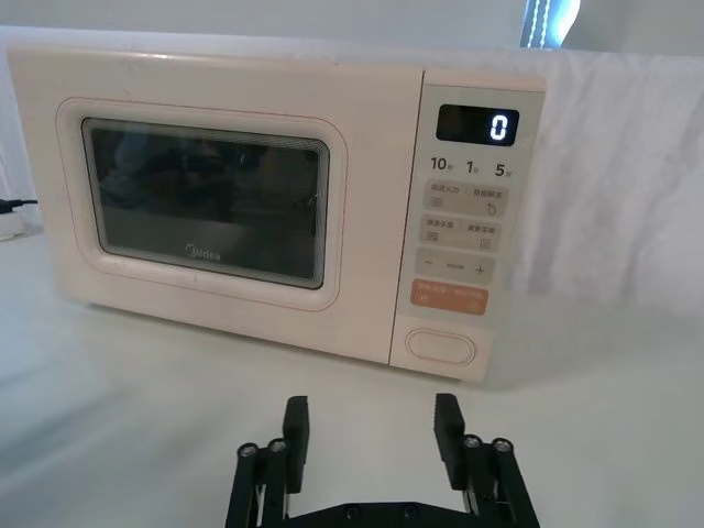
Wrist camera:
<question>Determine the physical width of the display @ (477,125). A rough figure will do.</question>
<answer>~2 cm.</answer>
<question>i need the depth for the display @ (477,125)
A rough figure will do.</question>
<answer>~29 cm.</answer>
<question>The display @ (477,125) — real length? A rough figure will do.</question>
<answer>~5 cm.</answer>
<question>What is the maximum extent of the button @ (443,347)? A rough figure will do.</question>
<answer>~6 cm.</answer>
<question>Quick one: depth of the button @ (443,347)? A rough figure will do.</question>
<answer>~36 cm.</answer>
